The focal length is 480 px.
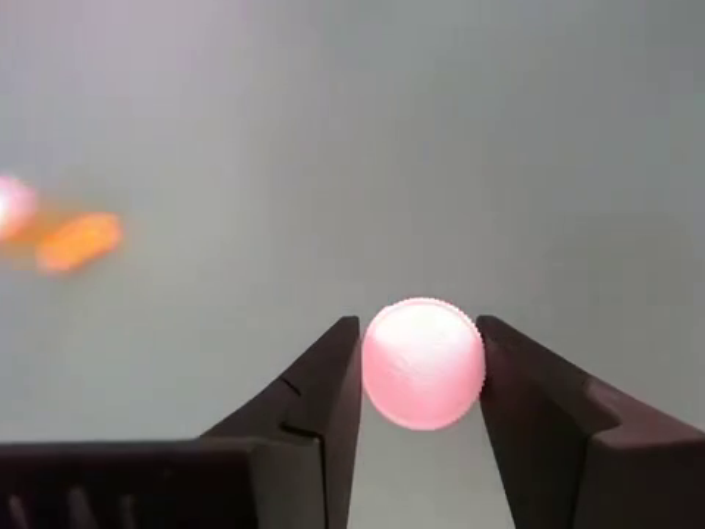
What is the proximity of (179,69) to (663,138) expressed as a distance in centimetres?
23.1

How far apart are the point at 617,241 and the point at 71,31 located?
316mm

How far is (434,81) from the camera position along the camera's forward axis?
0.208m

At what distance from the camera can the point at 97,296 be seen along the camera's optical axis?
254 millimetres

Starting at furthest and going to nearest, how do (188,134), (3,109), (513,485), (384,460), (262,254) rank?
1. (3,109)
2. (188,134)
3. (262,254)
4. (384,460)
5. (513,485)

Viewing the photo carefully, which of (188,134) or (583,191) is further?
(188,134)

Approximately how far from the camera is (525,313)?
18.0 centimetres

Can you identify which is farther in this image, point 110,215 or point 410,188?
point 110,215

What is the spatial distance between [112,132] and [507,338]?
252 mm

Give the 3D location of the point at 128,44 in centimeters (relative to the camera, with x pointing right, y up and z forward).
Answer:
(-12.4, 12.2, 27.4)

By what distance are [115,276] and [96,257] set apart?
0.68 inches

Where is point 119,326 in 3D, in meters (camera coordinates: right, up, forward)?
(-0.115, -0.031, 0.246)

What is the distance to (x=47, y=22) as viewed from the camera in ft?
0.979

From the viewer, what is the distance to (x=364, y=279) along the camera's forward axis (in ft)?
0.672

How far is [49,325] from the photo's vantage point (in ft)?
0.858

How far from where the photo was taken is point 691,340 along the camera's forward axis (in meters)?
0.159

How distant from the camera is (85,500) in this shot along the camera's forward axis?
3.7 centimetres

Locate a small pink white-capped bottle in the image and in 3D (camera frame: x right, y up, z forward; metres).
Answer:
[422, 365], at (0.013, -0.019, 0.089)
